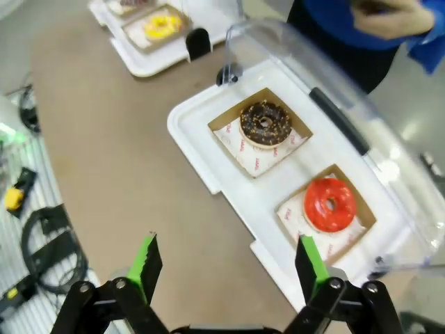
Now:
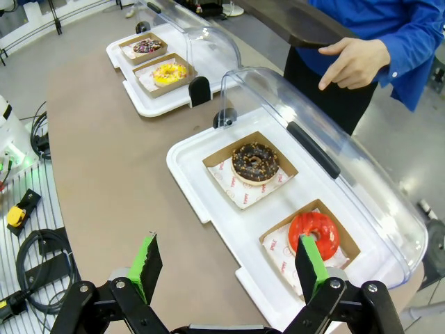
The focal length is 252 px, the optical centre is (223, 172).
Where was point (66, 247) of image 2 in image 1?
[69, 224]
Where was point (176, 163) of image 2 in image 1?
[178, 128]
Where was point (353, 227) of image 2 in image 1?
[368, 193]
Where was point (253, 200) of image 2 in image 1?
[265, 166]
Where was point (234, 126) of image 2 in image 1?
[240, 82]
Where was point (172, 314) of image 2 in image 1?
[187, 292]
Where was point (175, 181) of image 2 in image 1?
[179, 148]
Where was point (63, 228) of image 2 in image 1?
[63, 205]
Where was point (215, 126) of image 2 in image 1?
[219, 83]
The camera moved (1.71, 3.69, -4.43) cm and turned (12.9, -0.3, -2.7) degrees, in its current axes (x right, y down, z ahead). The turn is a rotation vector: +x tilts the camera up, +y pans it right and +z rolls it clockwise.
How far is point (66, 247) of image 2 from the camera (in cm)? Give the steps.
Match in image 1: (69, 224)
Lens distortion: too large to triangulate
Estimated depth ≈ 53.2 cm
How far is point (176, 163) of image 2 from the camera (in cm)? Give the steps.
Match in image 1: (178, 128)
Lens distortion: small
Corrected for the turn = (178, 128) rotated by (-12.9, 0.3, 2.7) degrees = (181, 183)
Parallax in y = 183 − 163 = 20 px
Pixels from centre = 183 − 172 = 11 px
Depth = (focal length × move down − pixels from centre × move ahead) ÷ parallax = (252 × 3.69 − 11 × (-4.43)) ÷ 20 = (929.88 − (-48.73)) ÷ 20 = 978.61 ÷ 20 = 48.9 cm
